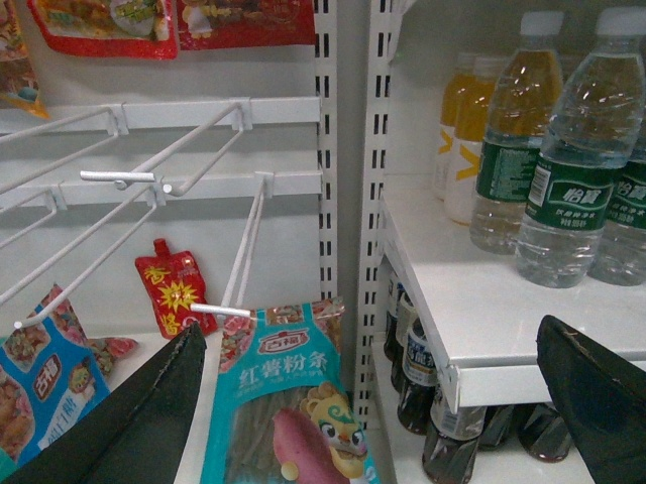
**how far do my fingers have to go to hit the teal snack bag near (286, 428), each way**
60 millimetres left, 342 millimetres down, 223 millimetres forward

